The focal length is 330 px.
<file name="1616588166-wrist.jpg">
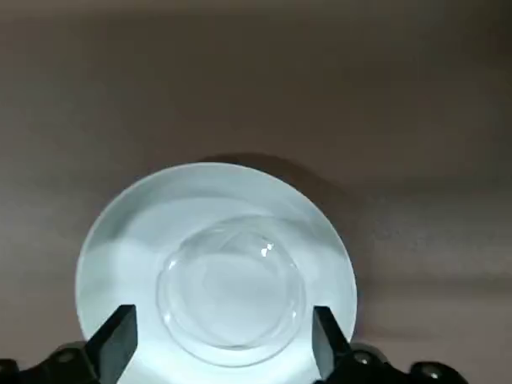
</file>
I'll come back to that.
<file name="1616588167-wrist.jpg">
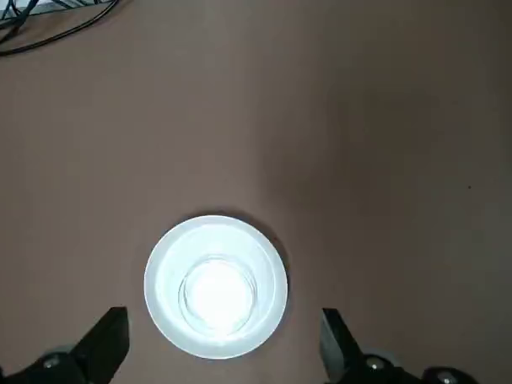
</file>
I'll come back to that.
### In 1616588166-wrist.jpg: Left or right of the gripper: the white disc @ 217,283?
Left.

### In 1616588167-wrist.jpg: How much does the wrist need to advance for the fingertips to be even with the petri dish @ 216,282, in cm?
26.7 cm.

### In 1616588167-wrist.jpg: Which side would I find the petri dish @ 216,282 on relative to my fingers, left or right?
Left.

